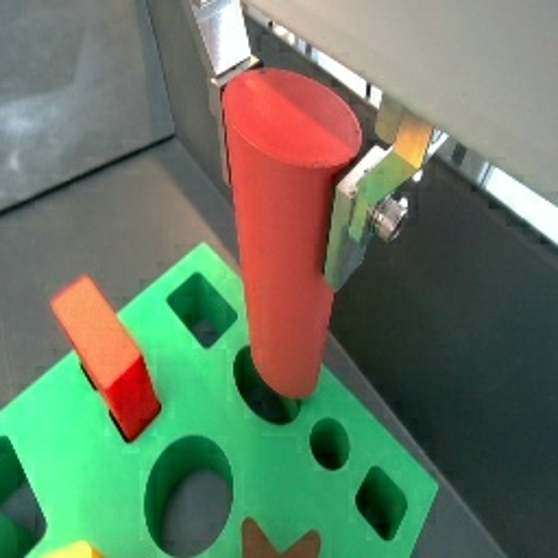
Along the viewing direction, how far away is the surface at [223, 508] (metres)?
0.24 m
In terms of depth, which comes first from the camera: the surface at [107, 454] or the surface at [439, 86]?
the surface at [439, 86]
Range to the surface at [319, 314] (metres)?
0.17 m
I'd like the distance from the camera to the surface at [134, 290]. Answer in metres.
0.34 m
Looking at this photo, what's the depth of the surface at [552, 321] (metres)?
0.20 m
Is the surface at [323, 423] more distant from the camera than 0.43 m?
no
